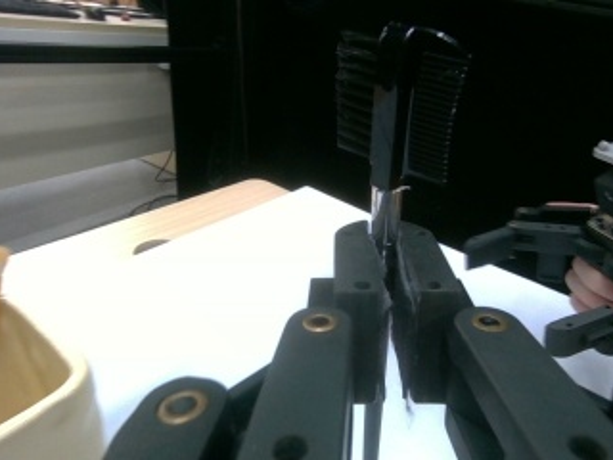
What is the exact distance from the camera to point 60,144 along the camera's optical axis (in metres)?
1.433

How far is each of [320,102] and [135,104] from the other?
29.76 inches

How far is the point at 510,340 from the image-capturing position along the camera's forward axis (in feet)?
0.207

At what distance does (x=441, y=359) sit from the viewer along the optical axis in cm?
7.8

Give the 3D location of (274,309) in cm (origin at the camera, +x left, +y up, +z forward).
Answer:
(2.8, -7.3, 38.4)

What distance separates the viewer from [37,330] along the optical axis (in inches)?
7.49

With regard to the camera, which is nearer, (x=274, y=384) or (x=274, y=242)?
(x=274, y=384)

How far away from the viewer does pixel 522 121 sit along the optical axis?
0.960 m

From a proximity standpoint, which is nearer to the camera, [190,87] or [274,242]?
[274,242]

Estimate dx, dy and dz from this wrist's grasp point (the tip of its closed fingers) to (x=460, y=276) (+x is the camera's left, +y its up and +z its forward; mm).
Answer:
(-160, -48, 359)

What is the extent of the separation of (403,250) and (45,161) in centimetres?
159.7

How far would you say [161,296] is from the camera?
0.381m

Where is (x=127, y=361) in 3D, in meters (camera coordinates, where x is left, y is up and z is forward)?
(0.130, -0.096, 0.313)

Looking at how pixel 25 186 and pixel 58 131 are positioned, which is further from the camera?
pixel 25 186

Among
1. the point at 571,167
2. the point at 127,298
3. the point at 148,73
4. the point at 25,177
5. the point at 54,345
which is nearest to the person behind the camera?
the point at 54,345

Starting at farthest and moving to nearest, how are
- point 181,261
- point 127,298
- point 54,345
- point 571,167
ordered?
point 571,167 > point 181,261 > point 127,298 > point 54,345

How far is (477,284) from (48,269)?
17.76 inches

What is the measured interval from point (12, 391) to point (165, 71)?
1631 mm

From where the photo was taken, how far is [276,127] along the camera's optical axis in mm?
1426

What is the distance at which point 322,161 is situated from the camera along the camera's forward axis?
135.4 cm

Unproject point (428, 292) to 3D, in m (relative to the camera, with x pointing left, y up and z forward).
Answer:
(-0.023, -0.012, 0.075)

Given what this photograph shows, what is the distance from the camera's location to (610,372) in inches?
14.11

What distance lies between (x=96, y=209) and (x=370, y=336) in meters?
1.913

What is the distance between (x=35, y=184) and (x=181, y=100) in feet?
2.636

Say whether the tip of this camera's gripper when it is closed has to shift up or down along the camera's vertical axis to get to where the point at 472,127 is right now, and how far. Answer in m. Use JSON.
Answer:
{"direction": "up", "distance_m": 0.270}

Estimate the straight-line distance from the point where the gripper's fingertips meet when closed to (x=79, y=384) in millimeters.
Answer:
132

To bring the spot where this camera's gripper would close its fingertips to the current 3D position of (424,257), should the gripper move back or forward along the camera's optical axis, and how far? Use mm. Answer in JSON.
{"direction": "back", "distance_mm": 23}
